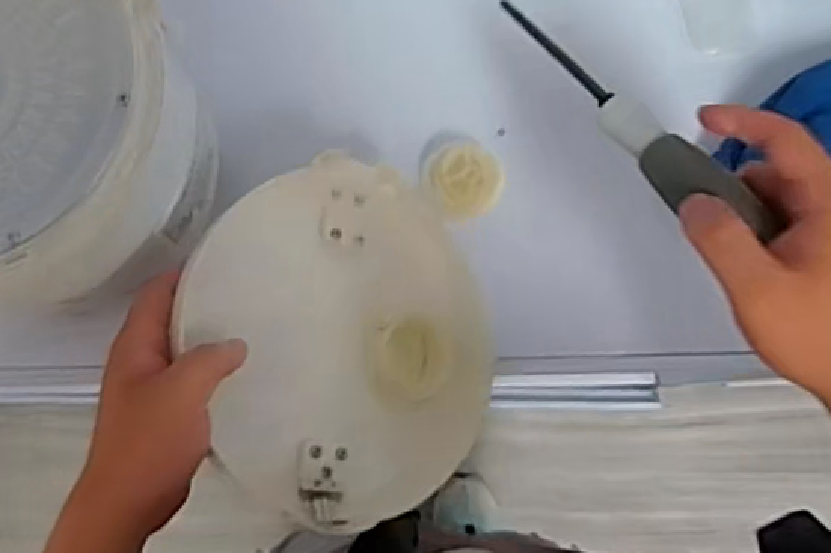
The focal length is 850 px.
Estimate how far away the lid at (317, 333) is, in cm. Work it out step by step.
Edges: (334, 155), (334, 533)
Real size ≈ 22.8 cm
Size in the image = 533 − 155 = 378 px
Depth = focal length × real size / size in the image = 850 × 22.8 / 378 = 51.3 cm
